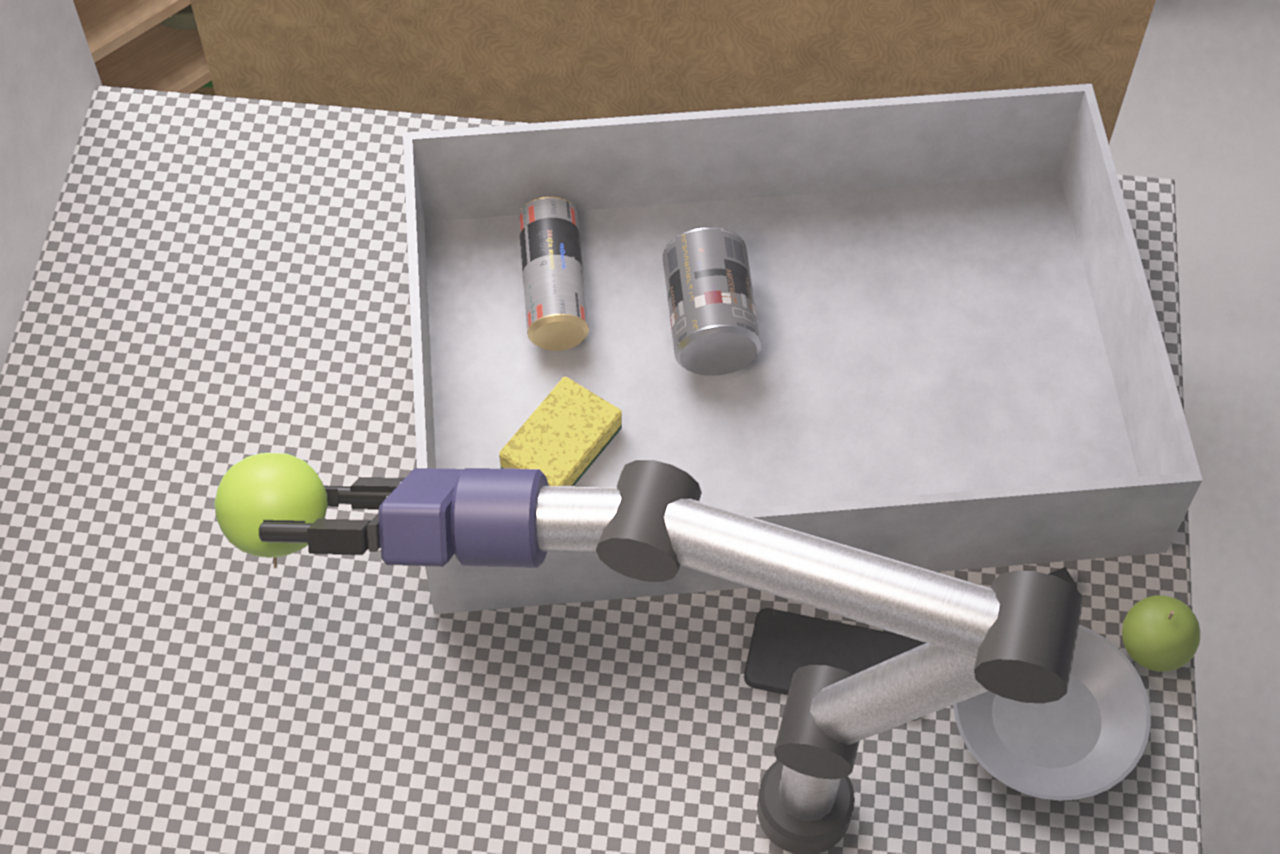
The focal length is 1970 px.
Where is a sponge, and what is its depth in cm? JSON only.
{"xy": [563, 434], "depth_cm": 163.5}
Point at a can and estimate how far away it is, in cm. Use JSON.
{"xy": [711, 301], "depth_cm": 165.0}
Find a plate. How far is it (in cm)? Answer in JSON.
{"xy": [1066, 730], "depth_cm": 153.0}
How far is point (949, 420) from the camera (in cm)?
167.7
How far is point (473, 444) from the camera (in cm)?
166.3
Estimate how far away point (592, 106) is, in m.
2.288
